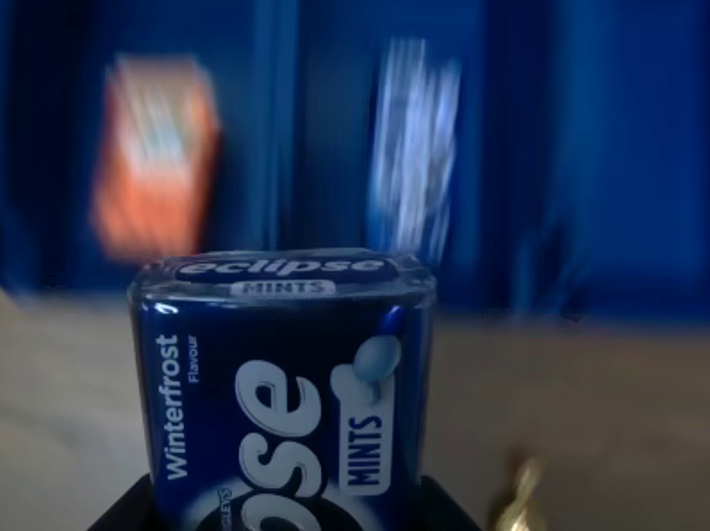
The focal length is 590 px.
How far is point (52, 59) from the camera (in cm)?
22.2
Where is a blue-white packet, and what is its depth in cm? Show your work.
Position in the image: (412, 123)
Edges: (371, 148), (455, 156)
Apparent span = √((455 − 371)² + (156 − 148)²) = 84 px
Actual span ≈ 3.5 cm
Distance = focal length × actual span / apparent span = 590 × 3.5 / 84 = 24.6 cm
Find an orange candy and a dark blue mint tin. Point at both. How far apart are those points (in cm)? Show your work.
Orange candy: at (159, 150), depth ≈ 20.8 cm
Dark blue mint tin: at (282, 416), depth ≈ 7.4 cm
Offset in the image plane ≈ 8.3 cm
Depth offset = 20.8 − 7.4 = 13.4 cm
Straight-line distance = √(offset in the image plane² + depth offset²) = √(8.3² + 13.4²) = 15.8 cm
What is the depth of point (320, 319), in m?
0.071
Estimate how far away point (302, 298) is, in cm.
7.1
